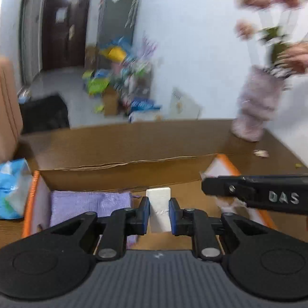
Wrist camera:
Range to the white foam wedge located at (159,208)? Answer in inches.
approximately 5.8 in
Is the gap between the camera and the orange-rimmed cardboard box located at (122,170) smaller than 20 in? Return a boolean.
true
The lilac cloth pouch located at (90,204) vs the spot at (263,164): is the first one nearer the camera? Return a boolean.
true
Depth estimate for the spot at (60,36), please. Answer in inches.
approximately 120.8 in
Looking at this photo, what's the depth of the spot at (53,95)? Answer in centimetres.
approximately 85.1 cm
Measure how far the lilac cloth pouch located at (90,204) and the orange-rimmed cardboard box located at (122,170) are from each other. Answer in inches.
approximately 3.0 in
